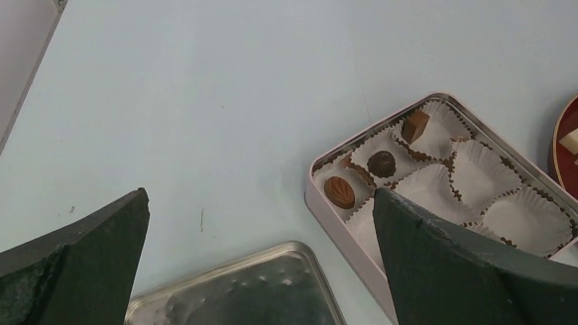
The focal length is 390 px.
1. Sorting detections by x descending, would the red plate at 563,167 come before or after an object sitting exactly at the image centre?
before
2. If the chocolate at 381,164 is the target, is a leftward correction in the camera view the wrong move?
yes
